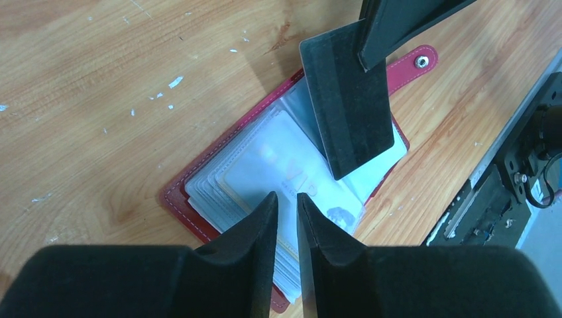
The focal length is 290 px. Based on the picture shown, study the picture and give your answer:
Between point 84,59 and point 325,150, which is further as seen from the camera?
point 325,150

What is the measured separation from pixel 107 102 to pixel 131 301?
0.131 meters

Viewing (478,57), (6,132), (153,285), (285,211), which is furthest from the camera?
(478,57)

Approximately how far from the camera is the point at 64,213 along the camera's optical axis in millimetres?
126

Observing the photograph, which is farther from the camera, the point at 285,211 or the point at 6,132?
the point at 285,211

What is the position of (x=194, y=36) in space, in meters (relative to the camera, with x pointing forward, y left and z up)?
(0.153, 0.049, 0.067)

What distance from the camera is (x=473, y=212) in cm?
28.9

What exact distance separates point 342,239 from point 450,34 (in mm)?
272

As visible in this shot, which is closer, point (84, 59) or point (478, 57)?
point (84, 59)

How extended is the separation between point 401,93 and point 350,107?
91 mm

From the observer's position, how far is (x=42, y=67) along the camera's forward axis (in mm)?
122

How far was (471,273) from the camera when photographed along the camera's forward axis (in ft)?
0.106

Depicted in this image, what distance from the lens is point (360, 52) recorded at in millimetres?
154

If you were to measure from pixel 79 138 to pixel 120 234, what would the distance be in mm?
48

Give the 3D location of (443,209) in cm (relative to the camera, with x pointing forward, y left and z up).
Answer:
(26.3, -14.5, -4.4)

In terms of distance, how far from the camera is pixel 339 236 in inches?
3.53

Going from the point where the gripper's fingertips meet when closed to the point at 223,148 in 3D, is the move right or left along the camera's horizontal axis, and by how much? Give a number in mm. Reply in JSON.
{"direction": "left", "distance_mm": 34}

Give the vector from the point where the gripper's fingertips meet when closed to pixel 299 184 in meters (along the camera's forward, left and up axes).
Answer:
(0.016, -0.009, 0.006)

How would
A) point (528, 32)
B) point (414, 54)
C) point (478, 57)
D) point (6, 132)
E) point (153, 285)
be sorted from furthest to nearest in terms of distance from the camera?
point (528, 32)
point (478, 57)
point (414, 54)
point (6, 132)
point (153, 285)

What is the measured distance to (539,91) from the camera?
0.364 meters

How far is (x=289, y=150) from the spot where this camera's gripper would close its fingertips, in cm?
2.9

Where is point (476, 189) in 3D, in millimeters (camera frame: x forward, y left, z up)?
(291, -195, -28)

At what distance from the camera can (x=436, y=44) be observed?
25.8 cm

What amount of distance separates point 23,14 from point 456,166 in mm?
322

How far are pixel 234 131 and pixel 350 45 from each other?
0.080 metres

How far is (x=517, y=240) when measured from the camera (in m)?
0.328

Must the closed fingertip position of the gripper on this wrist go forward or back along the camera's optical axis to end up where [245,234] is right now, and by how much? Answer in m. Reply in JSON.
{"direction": "back", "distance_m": 0.058}
